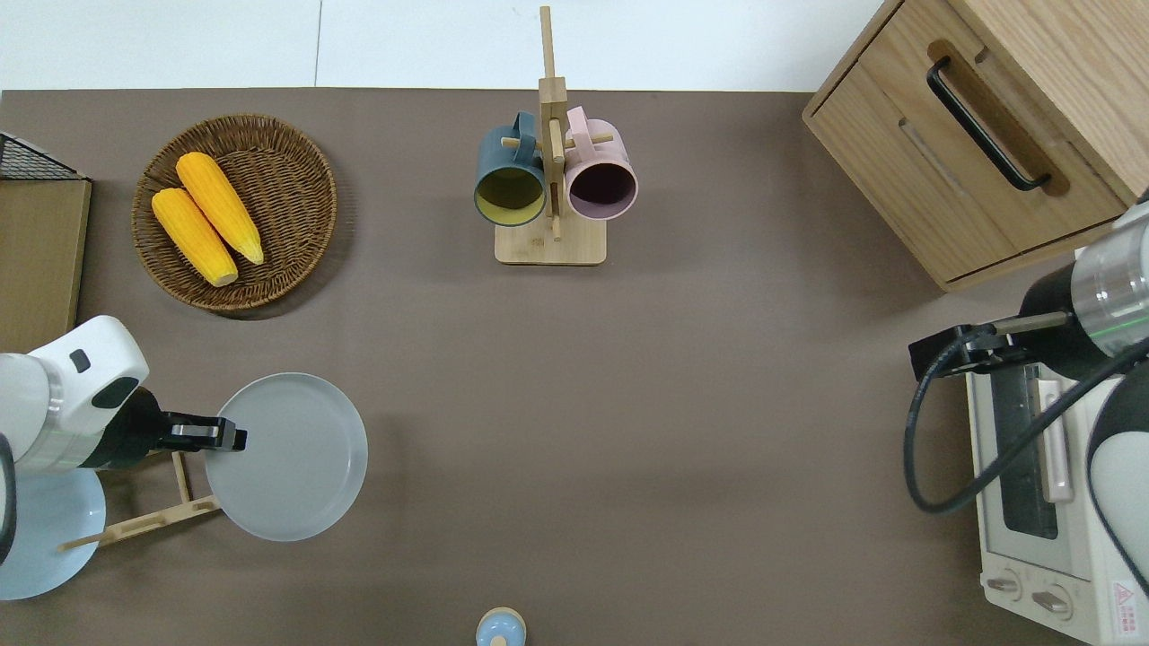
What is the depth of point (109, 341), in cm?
47.9
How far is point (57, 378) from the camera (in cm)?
46.1
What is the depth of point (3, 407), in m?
0.42
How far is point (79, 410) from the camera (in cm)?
45.9
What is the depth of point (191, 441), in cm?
60.1
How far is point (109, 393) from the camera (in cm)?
47.1
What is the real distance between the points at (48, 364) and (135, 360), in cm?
5.8
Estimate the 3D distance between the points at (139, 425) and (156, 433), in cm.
1.9
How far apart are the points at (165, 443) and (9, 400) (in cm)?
15.3
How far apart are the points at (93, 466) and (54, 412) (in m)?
0.08
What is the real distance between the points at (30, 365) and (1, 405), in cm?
3.9
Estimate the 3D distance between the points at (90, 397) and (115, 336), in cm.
4.9
